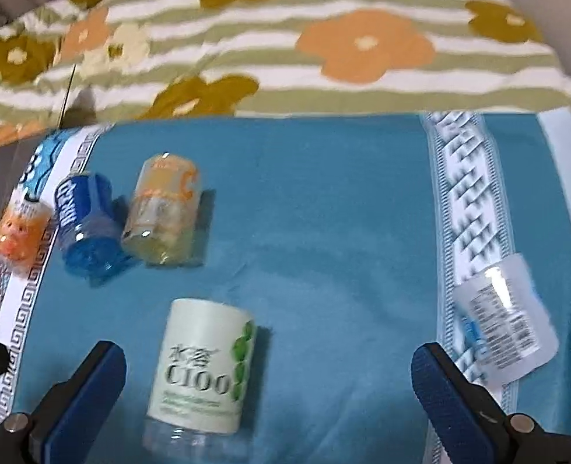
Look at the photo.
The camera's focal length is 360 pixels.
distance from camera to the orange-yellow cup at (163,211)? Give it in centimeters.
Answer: Roughly 27.0 centimeters.
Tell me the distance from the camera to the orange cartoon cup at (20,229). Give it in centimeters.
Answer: Roughly 30.7 centimeters.
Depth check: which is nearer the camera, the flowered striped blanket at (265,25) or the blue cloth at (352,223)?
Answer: The blue cloth.
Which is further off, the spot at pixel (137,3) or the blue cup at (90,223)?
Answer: The spot at pixel (137,3).
